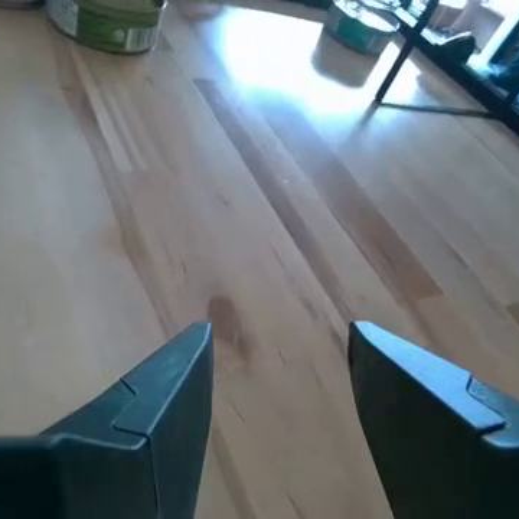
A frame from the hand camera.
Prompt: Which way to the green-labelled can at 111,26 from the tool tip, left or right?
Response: It's left for the green-labelled can at 111,26.

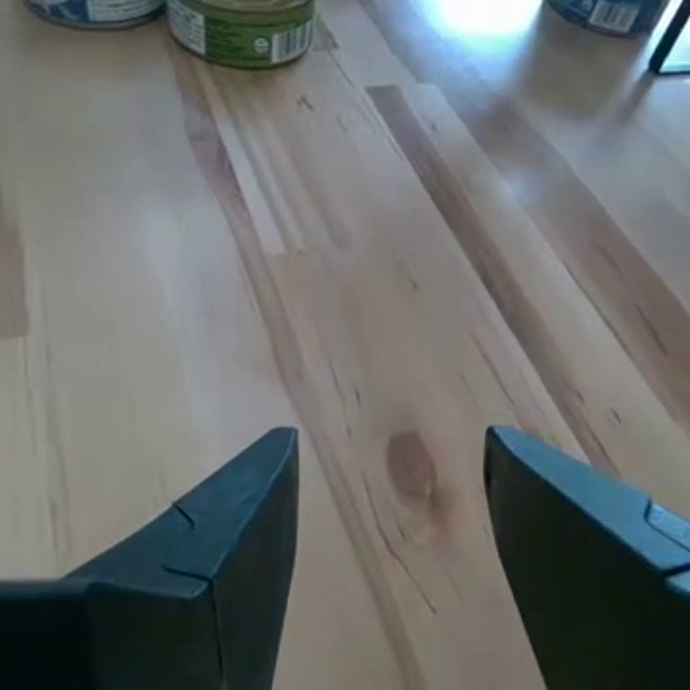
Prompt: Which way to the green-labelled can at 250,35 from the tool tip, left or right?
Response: It's left for the green-labelled can at 250,35.

